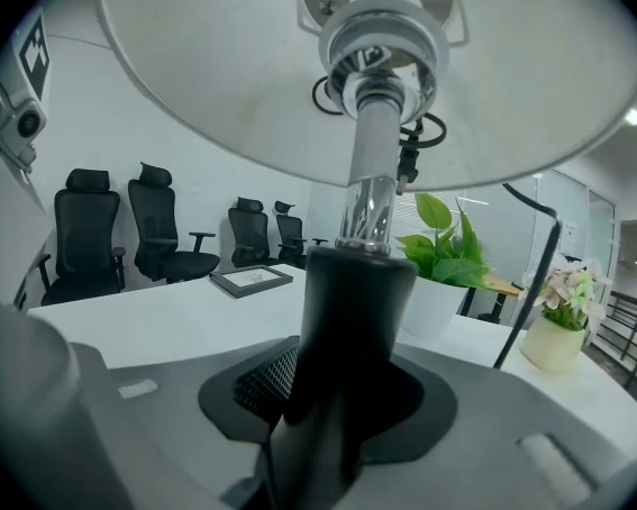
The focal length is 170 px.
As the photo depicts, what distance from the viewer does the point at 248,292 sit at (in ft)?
0.978

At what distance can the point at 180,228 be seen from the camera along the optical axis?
136.4 centimetres

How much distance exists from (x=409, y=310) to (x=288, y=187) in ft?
8.362

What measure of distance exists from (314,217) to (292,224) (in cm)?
44.0

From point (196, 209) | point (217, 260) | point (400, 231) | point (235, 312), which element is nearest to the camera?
point (235, 312)

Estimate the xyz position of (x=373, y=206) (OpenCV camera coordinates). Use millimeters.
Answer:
(22, -20, 66)

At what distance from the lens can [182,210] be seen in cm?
135.6

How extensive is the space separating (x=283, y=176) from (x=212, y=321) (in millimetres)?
2495

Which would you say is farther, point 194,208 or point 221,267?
point 221,267

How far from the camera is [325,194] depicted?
2.578 metres

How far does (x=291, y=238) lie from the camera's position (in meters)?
2.046

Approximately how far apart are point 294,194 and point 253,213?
886mm

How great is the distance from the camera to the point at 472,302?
141.6 centimetres

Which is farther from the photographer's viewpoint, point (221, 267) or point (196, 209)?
point (221, 267)

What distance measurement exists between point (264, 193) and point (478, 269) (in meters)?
2.328

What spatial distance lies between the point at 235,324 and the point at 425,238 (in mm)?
336

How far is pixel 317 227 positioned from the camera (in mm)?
2657

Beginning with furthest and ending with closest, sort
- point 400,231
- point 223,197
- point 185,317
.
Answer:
point 400,231 > point 223,197 > point 185,317

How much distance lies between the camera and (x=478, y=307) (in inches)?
54.48

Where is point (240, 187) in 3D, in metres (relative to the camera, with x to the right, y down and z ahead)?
(-0.912, -0.792, 1.846)

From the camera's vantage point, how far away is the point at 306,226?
2.788 meters

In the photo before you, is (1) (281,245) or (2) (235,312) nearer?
(2) (235,312)

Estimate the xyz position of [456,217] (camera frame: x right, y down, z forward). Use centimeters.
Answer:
(162.4, -45.7, 162.6)
